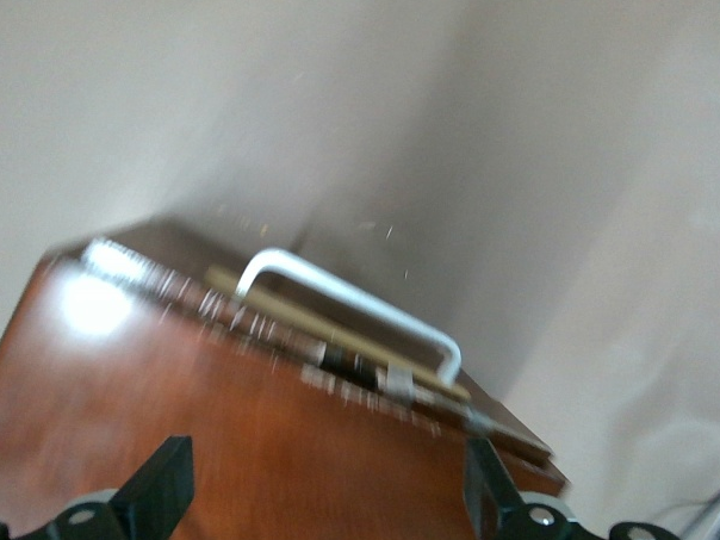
which is deeper the spot at pixel x=82, y=352 or the spot at pixel x=293, y=234
A) the spot at pixel x=293, y=234
B) the spot at pixel x=82, y=352

A

Which object lies further away from the lens, the spot at pixel x=277, y=151 or the spot at pixel x=416, y=450?
A) the spot at pixel x=277, y=151
B) the spot at pixel x=416, y=450

A

What depth would a depth sensor at the camera report for the spot at pixel x=655, y=402?
A) 57.3 cm
B) 98.4 cm

A

Now find how far the spot at pixel x=655, y=402 is from the spot at pixel x=426, y=14.
A) 52.8 cm
B) 32.4 cm

A

the depth at the spot at pixel x=703, y=163?
A) 90.7 cm
B) 157.2 cm
C) 52.3 cm

C

Depth estimate for the spot at pixel x=426, y=14, please.
A) 86.8 cm
B) 43.2 cm
C) 61.2 cm

B

Can you estimate how far the spot at pixel x=703, y=163 is from the spot at pixel x=416, y=450?
A) 23.8 cm
B) 49.0 cm

B

